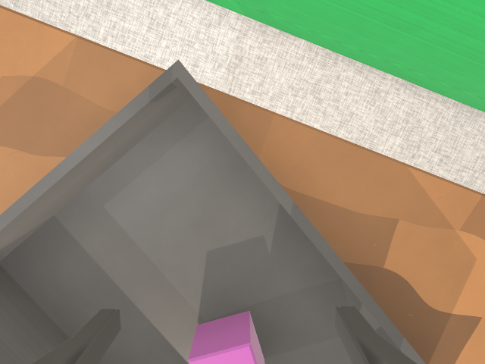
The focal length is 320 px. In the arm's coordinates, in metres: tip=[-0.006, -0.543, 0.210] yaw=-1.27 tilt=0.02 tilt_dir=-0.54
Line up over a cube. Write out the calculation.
Cube: at (226, 342)
Going straight down, the gripper lands at: (234, 238)
Offset right in the picture ≈ -0.006 m
Offset up in the picture ≈ -0.063 m
Picture right, in the arm's axes = (cos(yaw), sin(yaw)) = (cos(-1.27), sin(-1.27)) = (0.296, -0.955)
Picture up, in the arm's axes = (-sin(yaw), cos(yaw)) = (0.955, 0.296)
Move = offset right · picture right + offset up · picture up = -0.006 · (0.296, -0.955) + (-0.063) · (0.955, 0.296) = (-0.062, -0.013) m
New position = tip + move = (-0.006, -0.543) + (-0.062, -0.013) = (-0.068, -0.556) m
Length of the move = √((-0.062)² + (-0.013)²) = 0.063 m
Lined up already (within 0.02 m)? 0.063 ≥ 0.02, so no
